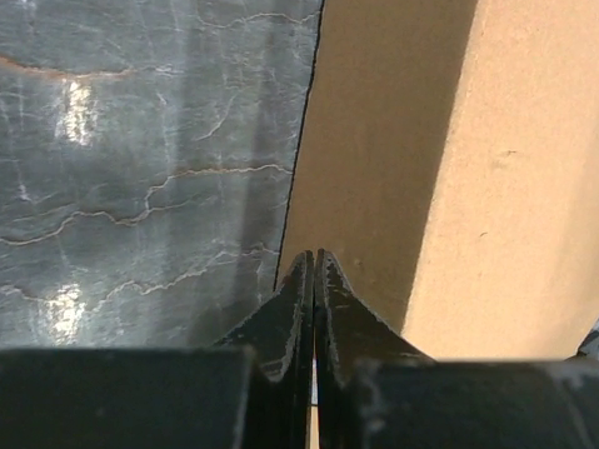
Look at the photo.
Give me the depth of the spot at column 44, row 367. Don't use digits.
Answer: Three centimetres.
How far apart are the spot at column 548, row 89 and the spot at column 422, row 153 in real space, point to point? Don't use digits.
Answer: Six centimetres.
I want to know how far the spot at column 575, row 121 is from the camera. Don't use digits.
Answer: Nineteen centimetres.
I'm trying to figure out if the spot at column 445, row 185 or the spot at column 548, row 89 is closer to the camera. Which?
Answer: The spot at column 445, row 185.
Say whether the spot at column 468, row 259 is located less than 10 centimetres from the camera that shot this.
Answer: Nope.
What distance is there between the spot at column 44, row 367 and the spot at column 191, row 238? Don't use digits.
Answer: Thirteen centimetres.
which of the spot at column 191, row 238 and the spot at column 422, row 153 does the camera see from farther away
Answer: The spot at column 191, row 238.
